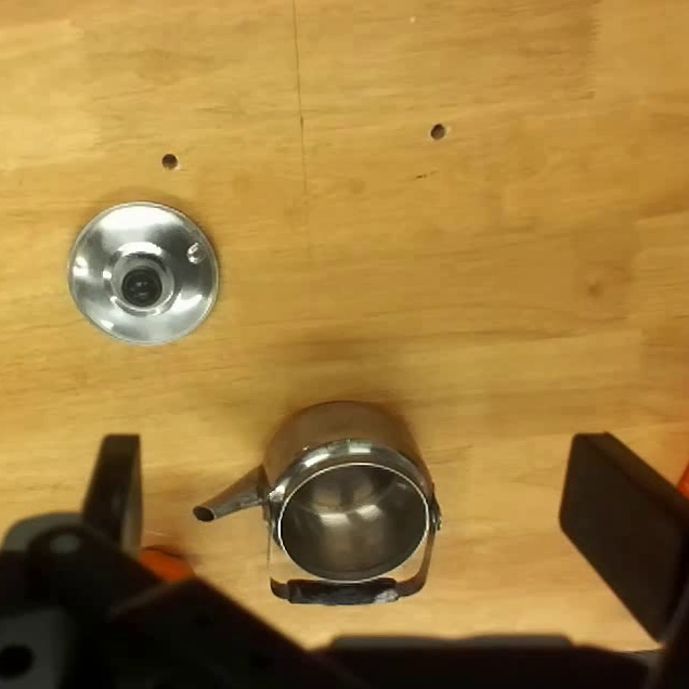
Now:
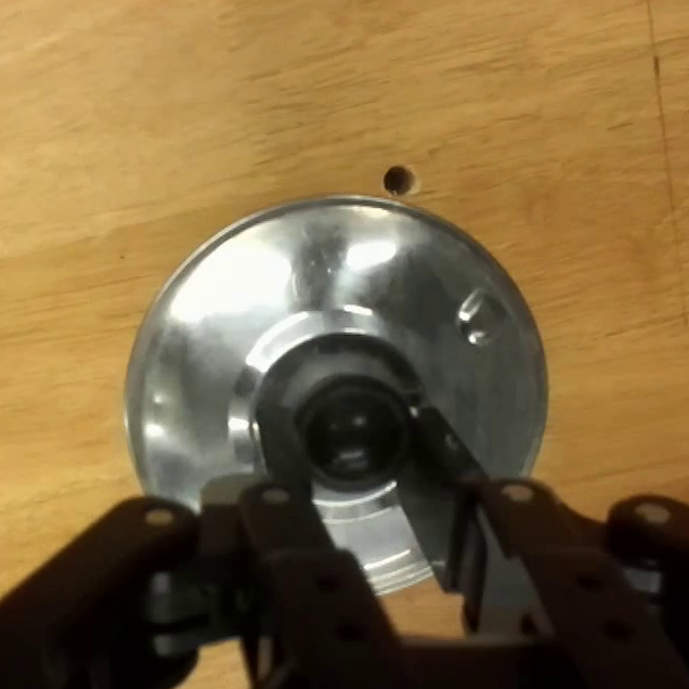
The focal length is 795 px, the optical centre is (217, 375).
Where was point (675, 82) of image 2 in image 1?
[310, 131]
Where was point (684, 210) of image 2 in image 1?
[311, 196]
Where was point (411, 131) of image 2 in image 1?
[177, 138]
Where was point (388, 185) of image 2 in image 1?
[164, 163]
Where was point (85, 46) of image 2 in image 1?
[4, 68]
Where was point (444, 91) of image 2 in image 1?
[194, 120]
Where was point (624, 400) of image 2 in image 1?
[277, 286]
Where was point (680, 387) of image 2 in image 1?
[305, 283]
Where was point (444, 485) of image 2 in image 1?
on the gripper
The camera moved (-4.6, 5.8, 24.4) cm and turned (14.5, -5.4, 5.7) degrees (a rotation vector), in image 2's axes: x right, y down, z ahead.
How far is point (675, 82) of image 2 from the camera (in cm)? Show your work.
In image 1: (310, 131)
Lens distortion: small
With the camera's turn undone = (310, 131) rotated by (-14.5, 5.4, -5.7) degrees = (367, 326)
Parallax in x = 367 - 675 = -308 px
Pixels from centre = 367 - 217 = 150 px
Depth = (focal length · move right - pixels from centre · move ahead) / parallax = (795 · (-4.6) - 150 · 24.4) / (-308) = (-3657 - 3660) / (-308) = -7317 / (-308) = 23.8 cm
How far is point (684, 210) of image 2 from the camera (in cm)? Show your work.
In image 1: (311, 196)
Lens distortion: small
With the camera's turn undone = (311, 196) rotated by (-14.5, 5.4, -5.7) degrees = (377, 387)
Parallax in x = 377 - 684 = -307 px
Pixels from centre = 377 - 217 = 160 px
Depth = (focal length · move right - pixels from centre · move ahead) / parallax = (795 · (-4.6) - 160 · 24.4) / (-307) = (-3657 - 3904) / (-307) = -7561 / (-307) = 24.6 cm
